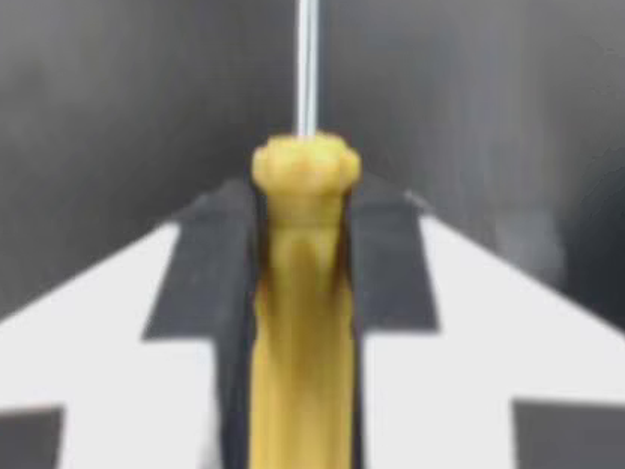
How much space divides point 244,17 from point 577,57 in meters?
0.119

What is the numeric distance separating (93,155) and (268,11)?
0.274 ft

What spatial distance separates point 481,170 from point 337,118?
0.170ft

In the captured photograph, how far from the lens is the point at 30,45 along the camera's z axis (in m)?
0.351

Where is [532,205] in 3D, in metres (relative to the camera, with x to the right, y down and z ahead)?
(0.069, -0.009, 0.304)

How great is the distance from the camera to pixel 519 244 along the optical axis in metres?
0.297

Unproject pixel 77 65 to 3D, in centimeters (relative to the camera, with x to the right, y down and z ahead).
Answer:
(-8.6, -6.2, 34.5)

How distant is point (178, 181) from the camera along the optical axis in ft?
1.043

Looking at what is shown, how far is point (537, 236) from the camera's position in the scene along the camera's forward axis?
298 mm

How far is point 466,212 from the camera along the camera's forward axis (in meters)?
0.304

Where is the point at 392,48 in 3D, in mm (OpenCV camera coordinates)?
(28, -65, 337)

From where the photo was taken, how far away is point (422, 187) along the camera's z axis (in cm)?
30.9

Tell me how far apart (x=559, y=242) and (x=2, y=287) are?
0.577 feet

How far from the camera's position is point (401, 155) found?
0.316 m

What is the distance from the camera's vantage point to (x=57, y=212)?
1.037ft

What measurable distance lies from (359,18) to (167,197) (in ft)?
0.318

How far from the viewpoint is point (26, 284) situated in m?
0.304

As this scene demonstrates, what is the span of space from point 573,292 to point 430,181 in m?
0.057
